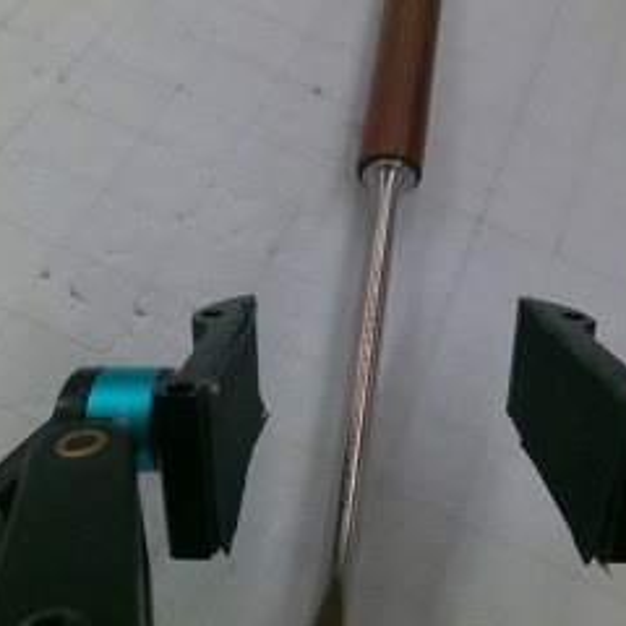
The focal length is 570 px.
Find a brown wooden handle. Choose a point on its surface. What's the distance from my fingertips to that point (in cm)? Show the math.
Where the fingertips would meet: at (379, 350), depth ≈ 11.4 cm
Brown wooden handle: at (395, 134), depth ≈ 14.4 cm
Ahead = object depth - fingertip depth = 14.4 - 11.4 = 3.0 cm
Right of the fingertips ≈ 0.7 cm
Down from the fingertips ≈ -5.3 cm
Straight-line distance = sqrt(ahead^2 + right^2 + down^2) = sqrt(3.0^2 + 0.7^2 + (-5.3)^2) = 6.1 cm
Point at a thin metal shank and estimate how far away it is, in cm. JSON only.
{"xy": [387, 176], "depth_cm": 14.5}
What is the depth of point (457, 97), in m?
0.178
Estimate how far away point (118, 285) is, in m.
0.141
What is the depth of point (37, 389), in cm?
13.0
